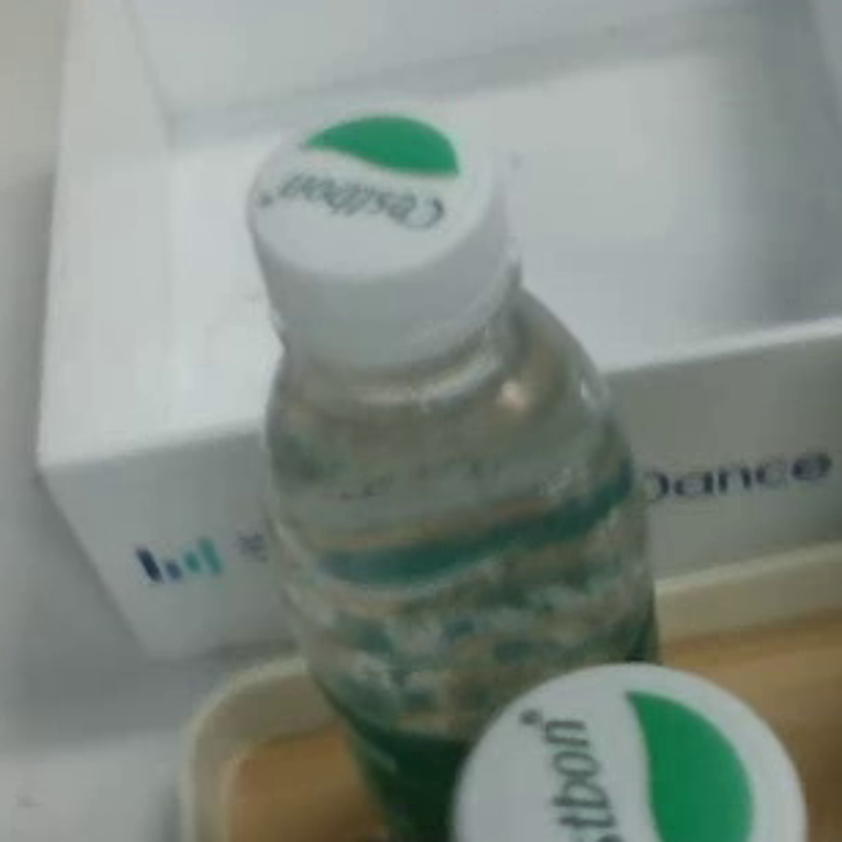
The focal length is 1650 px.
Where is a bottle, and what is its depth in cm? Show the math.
Location: (456, 497)
Edge pixels: (272, 533), (613, 420)
Apparent size = sqrt((613 - 272)**2 + (533 - 420)**2) = 359 px
Real size ~ 5.3 cm
Distance = focal length * real size / apparent size = 1650 * 5.3 / 359 = 24.4 cm
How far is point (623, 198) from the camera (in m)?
0.45
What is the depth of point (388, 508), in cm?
23.1
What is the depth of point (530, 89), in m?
0.48
